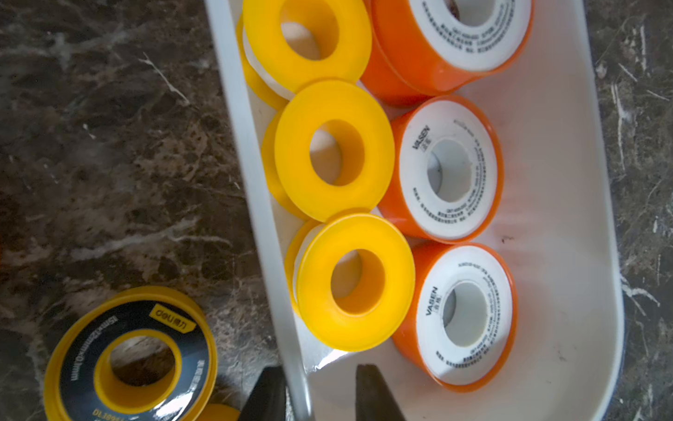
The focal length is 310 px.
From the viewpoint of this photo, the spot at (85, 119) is 0.12 m away.
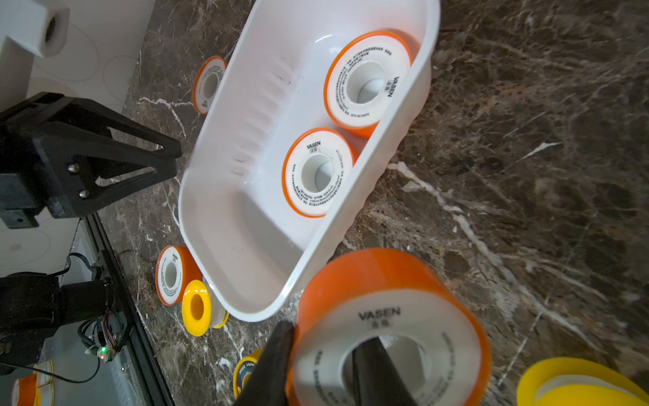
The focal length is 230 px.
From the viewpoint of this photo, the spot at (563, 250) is 0.13 m away.
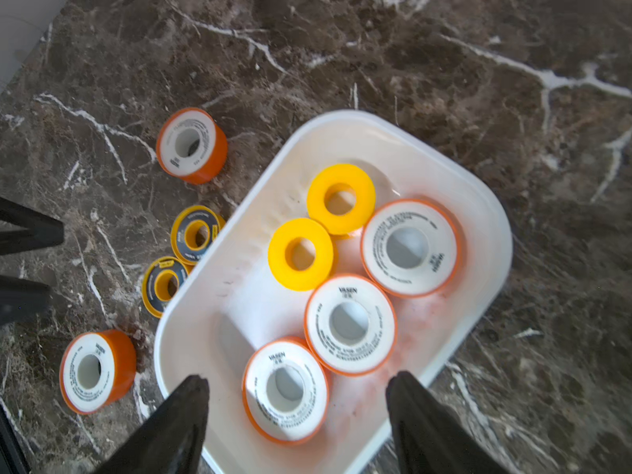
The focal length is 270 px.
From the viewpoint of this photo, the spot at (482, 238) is 0.18 m away.
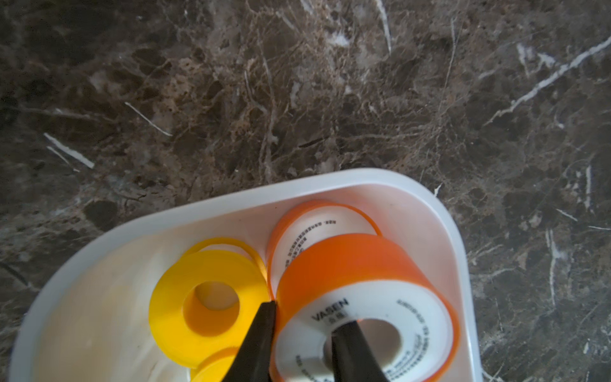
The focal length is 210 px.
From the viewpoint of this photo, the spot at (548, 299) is 0.20 m away.
